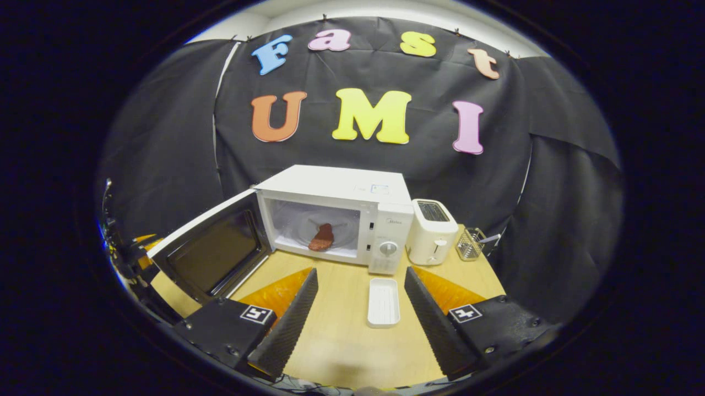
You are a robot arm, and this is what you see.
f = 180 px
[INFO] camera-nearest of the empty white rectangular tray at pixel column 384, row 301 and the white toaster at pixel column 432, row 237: the empty white rectangular tray
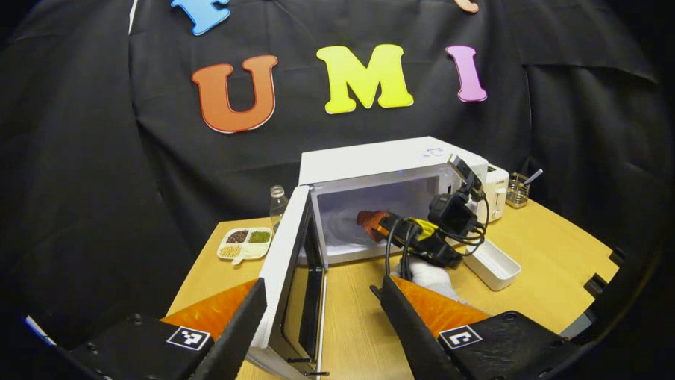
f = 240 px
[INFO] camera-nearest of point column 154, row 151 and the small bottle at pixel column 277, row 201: the small bottle at pixel column 277, row 201
